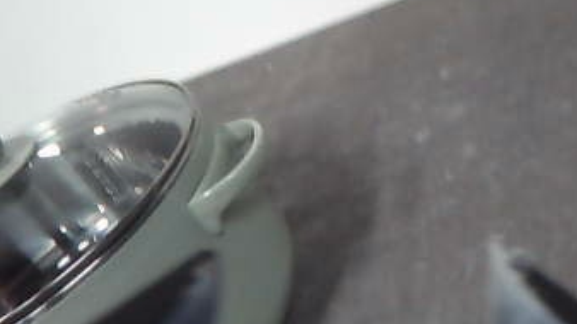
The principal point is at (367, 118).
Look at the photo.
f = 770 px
[request] hey, could you tell me where the lid is compared to the gripper's fingertips? i'd like x, y, z in cm, with the camera's axes being x right, y down, z forward.
[reply] -20.0, 3.0, 31.0
